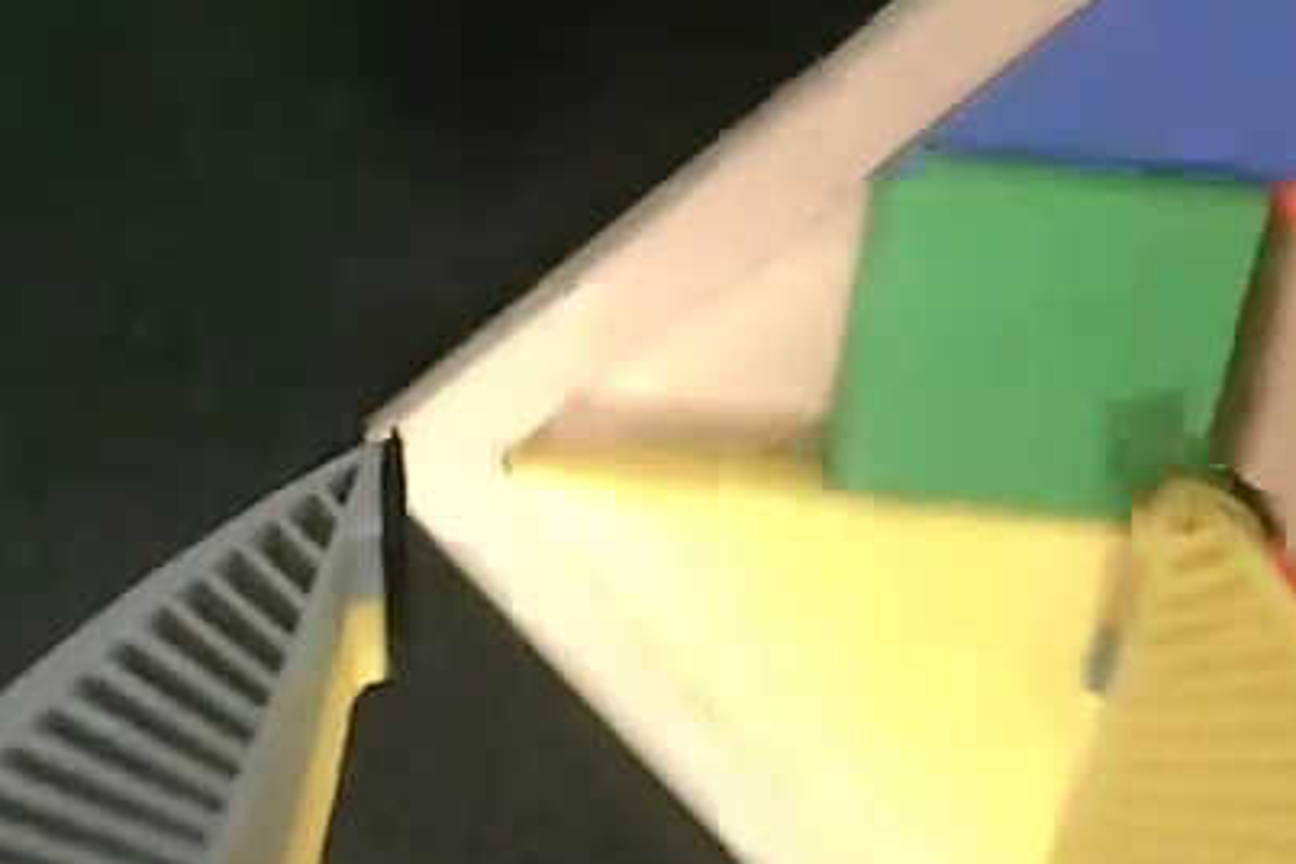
Looking through the camera, the green square is about 13.8 centimeters away.
Looking through the camera, the blue triangle is about 12.9 centimeters away.
The green square measures 3.6 centimeters across.
Measured in 3D, the distance from the blue triangle @ (1287, 30) to the green square @ (1046, 320) is 3.3 centimeters.
